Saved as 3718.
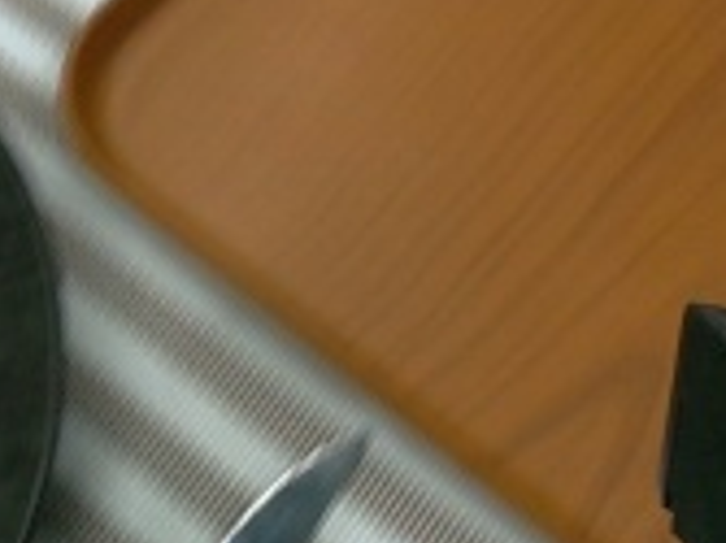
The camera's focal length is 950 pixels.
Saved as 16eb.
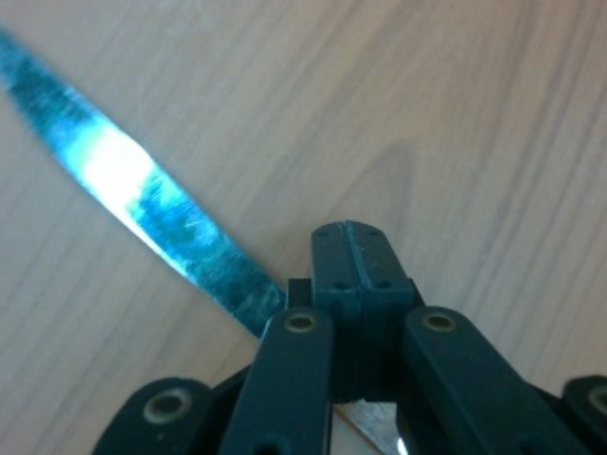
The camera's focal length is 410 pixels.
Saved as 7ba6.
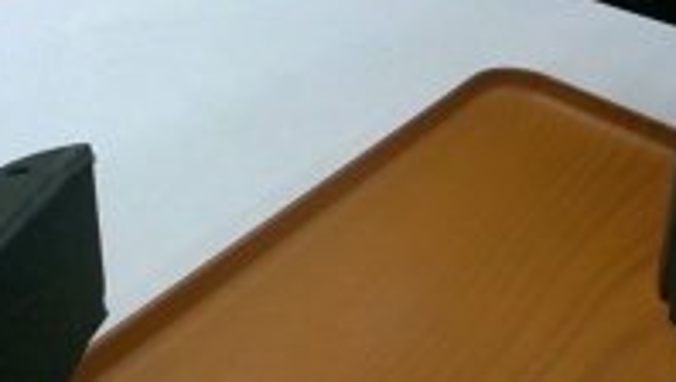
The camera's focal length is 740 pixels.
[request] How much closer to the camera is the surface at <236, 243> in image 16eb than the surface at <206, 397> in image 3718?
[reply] 9.3 cm.
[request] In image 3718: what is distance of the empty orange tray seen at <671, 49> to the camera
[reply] 25.1 cm.
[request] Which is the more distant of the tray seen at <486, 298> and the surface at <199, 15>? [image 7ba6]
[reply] The surface at <199, 15>.
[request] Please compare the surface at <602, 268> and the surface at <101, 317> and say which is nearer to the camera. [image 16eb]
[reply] The surface at <101, 317>.
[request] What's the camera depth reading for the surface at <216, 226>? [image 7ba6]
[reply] 32.6 cm.
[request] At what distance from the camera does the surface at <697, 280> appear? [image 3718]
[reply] 22.9 cm.
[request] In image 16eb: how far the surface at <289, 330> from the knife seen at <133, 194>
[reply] 6.7 cm.
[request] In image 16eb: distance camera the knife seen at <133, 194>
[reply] 11.1 cm.
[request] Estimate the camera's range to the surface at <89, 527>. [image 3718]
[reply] 19.6 cm.
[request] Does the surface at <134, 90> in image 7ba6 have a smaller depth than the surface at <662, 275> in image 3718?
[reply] No.
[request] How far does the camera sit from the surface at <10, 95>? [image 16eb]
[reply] 10.9 cm.
